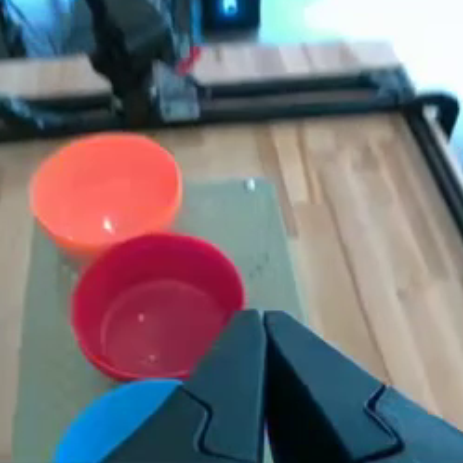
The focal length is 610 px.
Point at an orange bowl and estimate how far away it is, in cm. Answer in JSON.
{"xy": [105, 186], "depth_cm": 52.6}
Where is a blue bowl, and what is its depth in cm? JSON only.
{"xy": [118, 411], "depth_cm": 37.4}
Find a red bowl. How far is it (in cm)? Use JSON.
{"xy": [158, 289], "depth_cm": 47.2}
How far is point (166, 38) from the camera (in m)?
0.730
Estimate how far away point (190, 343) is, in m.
0.448
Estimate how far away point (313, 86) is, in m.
0.861
